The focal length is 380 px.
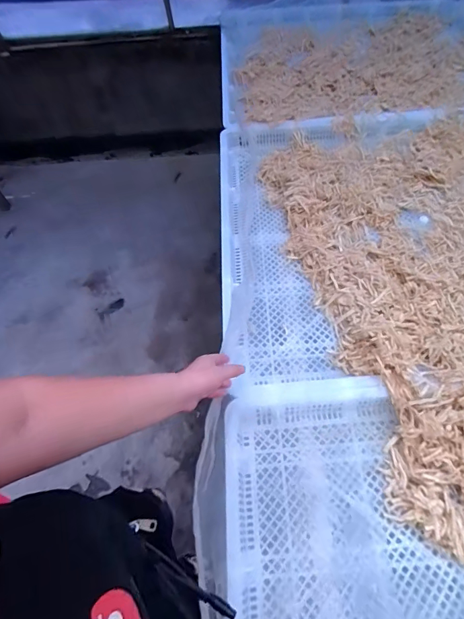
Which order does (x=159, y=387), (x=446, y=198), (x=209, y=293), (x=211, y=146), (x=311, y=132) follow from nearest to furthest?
1. (x=159, y=387)
2. (x=446, y=198)
3. (x=311, y=132)
4. (x=209, y=293)
5. (x=211, y=146)

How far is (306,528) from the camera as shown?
2.123 ft

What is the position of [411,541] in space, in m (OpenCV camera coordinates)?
(0.285, 0.361, 0.626)

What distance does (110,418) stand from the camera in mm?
459

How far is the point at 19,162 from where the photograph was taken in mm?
1957

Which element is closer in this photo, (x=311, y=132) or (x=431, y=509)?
(x=431, y=509)

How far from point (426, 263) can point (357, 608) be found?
2.090 ft

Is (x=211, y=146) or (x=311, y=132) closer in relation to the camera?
(x=311, y=132)

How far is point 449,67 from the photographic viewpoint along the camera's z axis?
1.171 metres

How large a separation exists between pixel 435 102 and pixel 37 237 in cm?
171.8

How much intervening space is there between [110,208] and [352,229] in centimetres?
134.3

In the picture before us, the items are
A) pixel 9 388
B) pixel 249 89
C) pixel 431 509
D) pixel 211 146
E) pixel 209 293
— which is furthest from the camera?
pixel 211 146

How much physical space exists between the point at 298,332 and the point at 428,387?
0.264m

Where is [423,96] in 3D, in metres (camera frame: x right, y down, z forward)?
(0.615, -0.682, 1.104)

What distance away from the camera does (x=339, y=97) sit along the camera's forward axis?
1.144m

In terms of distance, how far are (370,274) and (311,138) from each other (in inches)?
18.93

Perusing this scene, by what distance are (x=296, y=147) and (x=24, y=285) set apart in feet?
4.211

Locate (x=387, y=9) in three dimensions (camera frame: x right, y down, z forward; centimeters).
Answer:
(61.3, -119.0, 133.8)

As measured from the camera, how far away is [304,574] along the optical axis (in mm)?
623

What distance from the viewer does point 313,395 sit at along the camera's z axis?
704 millimetres

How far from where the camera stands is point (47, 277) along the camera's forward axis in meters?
1.714

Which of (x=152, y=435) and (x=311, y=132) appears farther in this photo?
(x=152, y=435)

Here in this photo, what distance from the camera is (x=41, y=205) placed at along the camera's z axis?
185.8 centimetres
